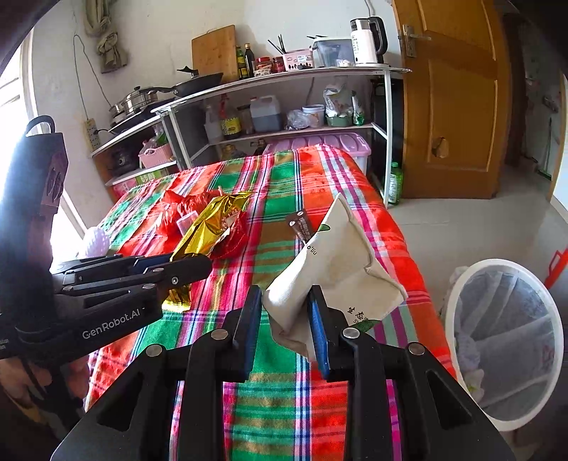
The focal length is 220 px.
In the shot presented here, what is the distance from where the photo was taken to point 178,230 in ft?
0.929

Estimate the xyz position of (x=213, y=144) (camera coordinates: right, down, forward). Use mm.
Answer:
(-423, -579, 1211)

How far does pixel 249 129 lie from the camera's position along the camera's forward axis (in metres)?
1.177

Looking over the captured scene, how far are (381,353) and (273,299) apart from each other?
2.32 inches

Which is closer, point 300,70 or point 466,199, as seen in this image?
point 300,70

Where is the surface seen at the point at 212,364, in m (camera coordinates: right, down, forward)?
(-0.023, 0.041, 0.061)

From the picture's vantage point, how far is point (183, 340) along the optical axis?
0.546ft

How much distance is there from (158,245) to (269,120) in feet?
3.507

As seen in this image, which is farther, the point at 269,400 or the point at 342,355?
the point at 269,400

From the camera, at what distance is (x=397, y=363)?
63 mm

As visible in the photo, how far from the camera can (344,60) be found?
70.2cm

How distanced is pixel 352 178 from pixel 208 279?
254 mm

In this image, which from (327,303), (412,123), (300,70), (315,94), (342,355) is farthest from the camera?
(315,94)

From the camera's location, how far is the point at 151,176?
1114 millimetres

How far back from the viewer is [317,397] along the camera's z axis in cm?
11.7

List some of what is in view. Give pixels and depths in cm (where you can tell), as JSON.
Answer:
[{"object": "white paper pouch", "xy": [337, 259], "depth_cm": 12.2}, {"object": "purple storage box", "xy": [341, 145]}, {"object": "white lined trash bin", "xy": [504, 340]}]

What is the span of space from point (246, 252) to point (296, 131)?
1059mm

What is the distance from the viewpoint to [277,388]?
0.416ft
